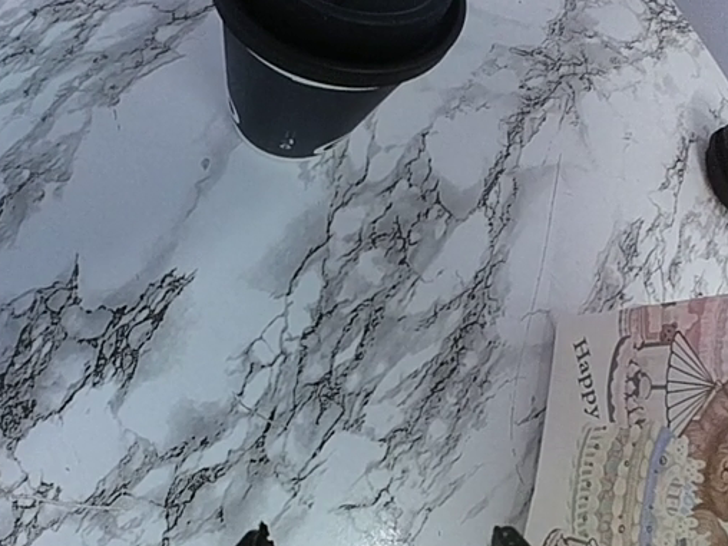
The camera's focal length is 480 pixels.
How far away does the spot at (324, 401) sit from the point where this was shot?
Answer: approx. 22.7 cm
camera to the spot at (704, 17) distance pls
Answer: approx. 43.5 cm
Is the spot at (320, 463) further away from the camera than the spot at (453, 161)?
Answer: no
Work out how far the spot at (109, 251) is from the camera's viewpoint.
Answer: approx. 20.6 cm
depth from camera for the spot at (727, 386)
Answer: approx. 15.4 cm
